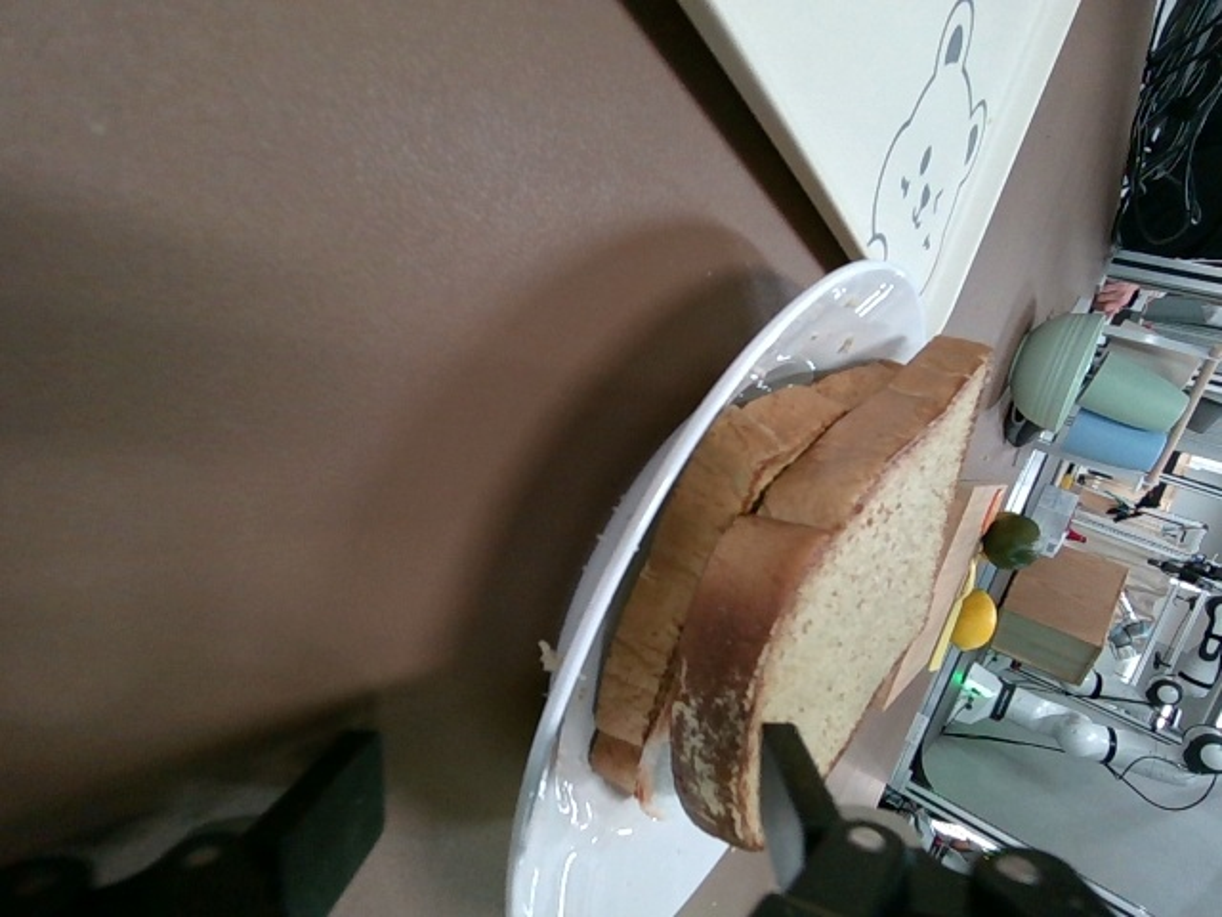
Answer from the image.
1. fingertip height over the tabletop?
2.2 cm.
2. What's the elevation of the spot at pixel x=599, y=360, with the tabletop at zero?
0.0 cm.
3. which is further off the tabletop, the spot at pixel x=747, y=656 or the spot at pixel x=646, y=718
The spot at pixel x=747, y=656.
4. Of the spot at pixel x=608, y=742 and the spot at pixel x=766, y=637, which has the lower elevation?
The spot at pixel x=608, y=742.
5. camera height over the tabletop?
9.3 cm.
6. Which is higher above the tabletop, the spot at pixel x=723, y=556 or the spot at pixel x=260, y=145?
The spot at pixel x=723, y=556.
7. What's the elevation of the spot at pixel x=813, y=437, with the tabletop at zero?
3.6 cm.
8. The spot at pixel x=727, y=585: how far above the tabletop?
4.0 cm.
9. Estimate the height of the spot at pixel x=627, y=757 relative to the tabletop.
2.2 cm.
